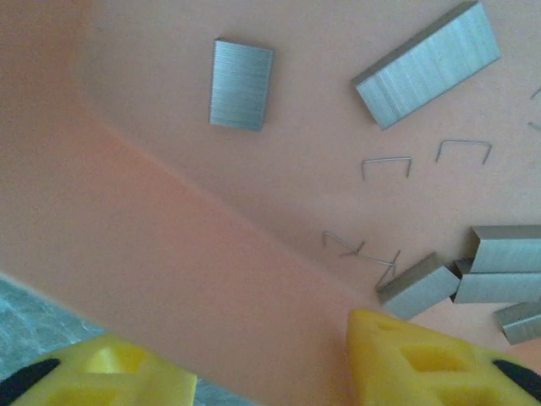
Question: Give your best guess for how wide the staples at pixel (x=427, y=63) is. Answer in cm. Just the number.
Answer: 1.4

